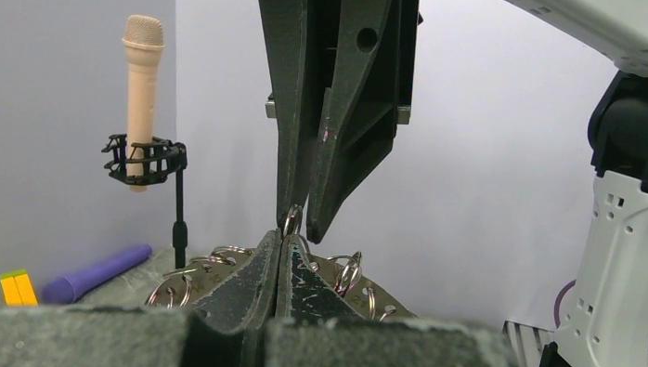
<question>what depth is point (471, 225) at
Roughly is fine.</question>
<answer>Point (471, 225) sits about 71 centimeters away.</answer>
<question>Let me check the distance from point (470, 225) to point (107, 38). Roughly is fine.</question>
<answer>Around 70 centimeters, point to point.</answer>
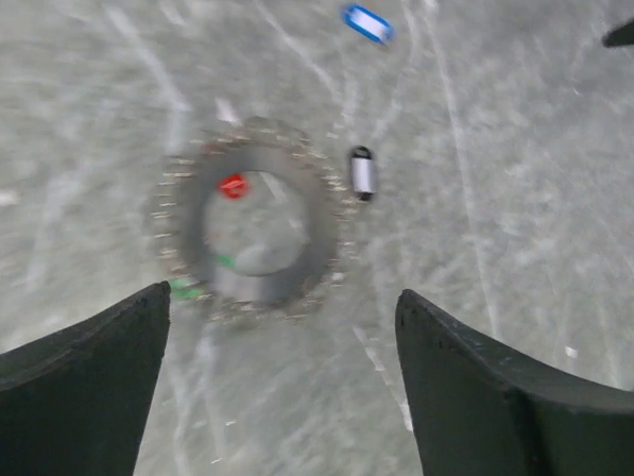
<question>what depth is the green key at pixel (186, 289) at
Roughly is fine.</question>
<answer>The green key at pixel (186, 289) sits about 35 centimeters away.</answer>
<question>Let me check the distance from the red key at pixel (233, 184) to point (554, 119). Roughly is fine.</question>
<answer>Around 34 centimeters, point to point.</answer>
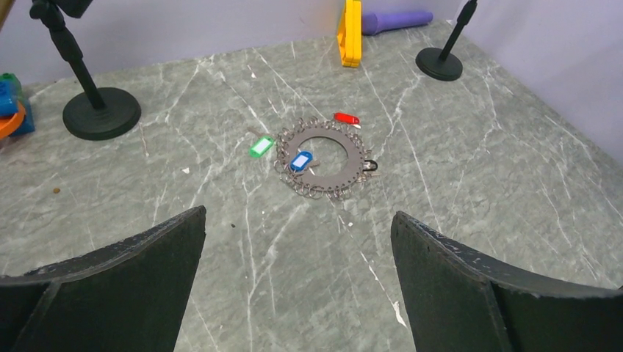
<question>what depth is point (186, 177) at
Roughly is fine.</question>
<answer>Point (186, 177) sits about 47 centimeters away.</answer>
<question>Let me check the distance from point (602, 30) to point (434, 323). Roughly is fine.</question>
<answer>Around 83 centimeters, point to point.</answer>
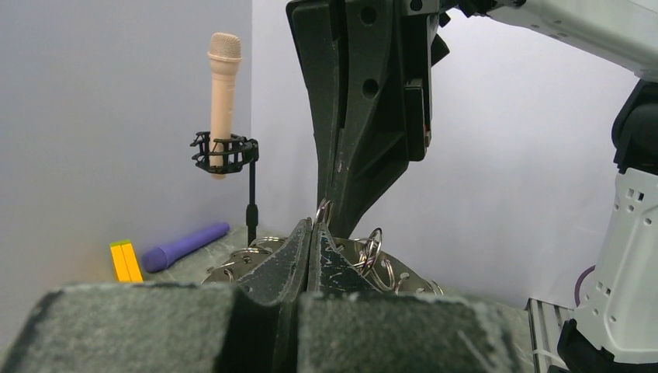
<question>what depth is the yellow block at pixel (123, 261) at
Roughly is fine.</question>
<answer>The yellow block at pixel (123, 261) sits about 56 centimeters away.</answer>
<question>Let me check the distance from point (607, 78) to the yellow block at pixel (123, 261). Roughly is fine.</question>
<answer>Around 86 centimeters, point to point.</answer>
